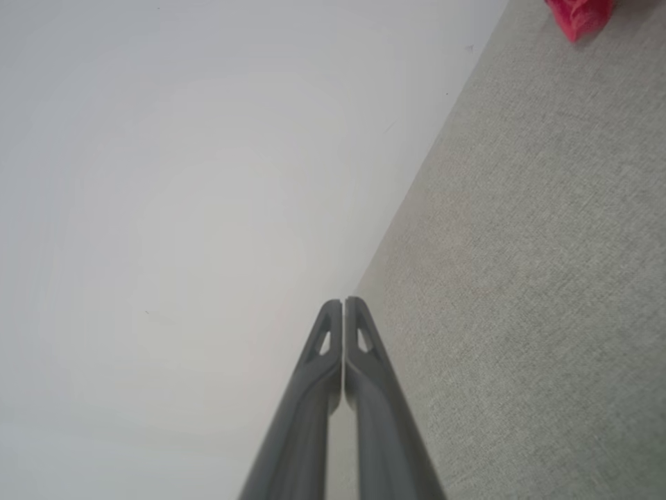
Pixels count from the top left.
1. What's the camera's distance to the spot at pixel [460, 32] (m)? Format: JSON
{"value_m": 0.483}
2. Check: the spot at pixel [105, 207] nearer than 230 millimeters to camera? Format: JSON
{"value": false}
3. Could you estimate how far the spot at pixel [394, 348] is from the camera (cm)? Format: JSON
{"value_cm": 29.6}
